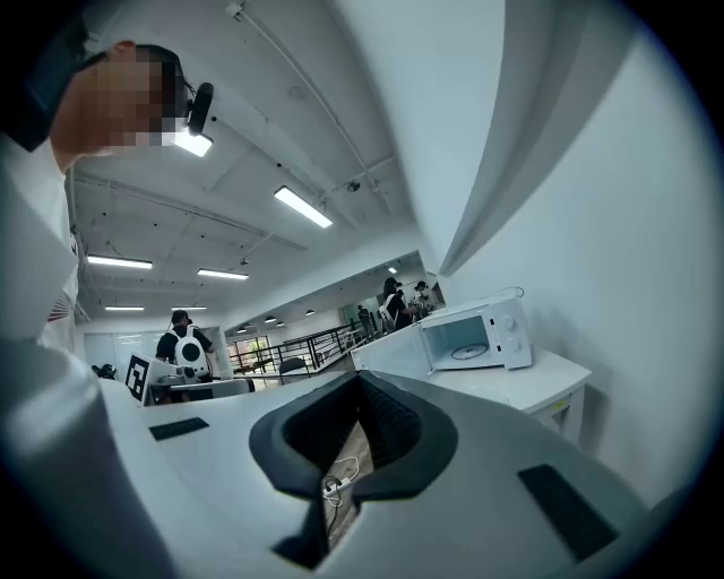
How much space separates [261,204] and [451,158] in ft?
10.032

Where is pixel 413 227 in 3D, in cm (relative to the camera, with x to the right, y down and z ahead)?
(113.5, -132.0, 358.3)

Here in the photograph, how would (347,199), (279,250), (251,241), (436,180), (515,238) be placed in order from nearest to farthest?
(515,238)
(436,180)
(347,199)
(251,241)
(279,250)

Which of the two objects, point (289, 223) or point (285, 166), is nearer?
point (285, 166)

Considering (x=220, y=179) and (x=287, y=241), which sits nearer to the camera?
(x=220, y=179)

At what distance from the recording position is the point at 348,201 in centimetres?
308.6

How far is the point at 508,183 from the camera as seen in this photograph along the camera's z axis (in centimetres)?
53.1

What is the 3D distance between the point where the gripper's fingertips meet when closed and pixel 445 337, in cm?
94.4

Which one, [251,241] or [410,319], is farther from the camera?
[251,241]

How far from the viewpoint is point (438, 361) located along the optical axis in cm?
74.3

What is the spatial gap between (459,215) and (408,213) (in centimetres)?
305.2

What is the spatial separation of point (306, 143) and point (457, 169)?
2025 millimetres

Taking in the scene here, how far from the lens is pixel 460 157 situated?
1.834 ft

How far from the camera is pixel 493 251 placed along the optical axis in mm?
955

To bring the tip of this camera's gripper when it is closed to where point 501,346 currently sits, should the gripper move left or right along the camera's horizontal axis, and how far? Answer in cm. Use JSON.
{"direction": "right", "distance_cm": 50.2}

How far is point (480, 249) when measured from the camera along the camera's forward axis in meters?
1.178

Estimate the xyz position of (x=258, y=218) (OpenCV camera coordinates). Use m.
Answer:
(-2.023, -1.341, 2.908)

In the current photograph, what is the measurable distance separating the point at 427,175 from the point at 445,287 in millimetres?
2548

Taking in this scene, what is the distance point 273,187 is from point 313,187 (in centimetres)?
66.3

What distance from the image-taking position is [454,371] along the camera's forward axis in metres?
0.666

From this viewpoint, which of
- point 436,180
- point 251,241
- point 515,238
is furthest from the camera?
point 251,241

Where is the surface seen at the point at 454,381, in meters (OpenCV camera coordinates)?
(0.369, 0.379, 0.587)

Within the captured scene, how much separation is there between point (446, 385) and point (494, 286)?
0.968 m

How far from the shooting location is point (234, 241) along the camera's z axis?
3343mm

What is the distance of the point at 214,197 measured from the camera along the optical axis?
2.016 m

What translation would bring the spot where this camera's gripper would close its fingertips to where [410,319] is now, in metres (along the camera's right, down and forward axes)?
(0.694, 0.408, 2.272)

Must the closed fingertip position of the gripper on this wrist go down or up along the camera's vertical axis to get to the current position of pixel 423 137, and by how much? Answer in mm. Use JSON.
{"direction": "up", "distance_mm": 976}
